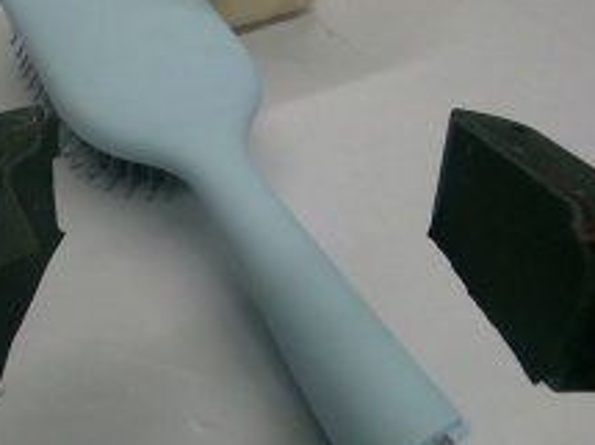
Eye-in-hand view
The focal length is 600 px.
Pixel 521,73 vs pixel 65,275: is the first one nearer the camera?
No.

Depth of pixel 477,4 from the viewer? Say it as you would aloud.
Three hundred thirty-four millimetres.

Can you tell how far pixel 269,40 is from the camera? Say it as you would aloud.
Two hundred seventy-four millimetres.

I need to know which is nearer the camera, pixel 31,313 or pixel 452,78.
Pixel 31,313.

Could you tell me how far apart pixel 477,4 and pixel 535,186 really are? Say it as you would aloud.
Two hundred seventy-six millimetres.

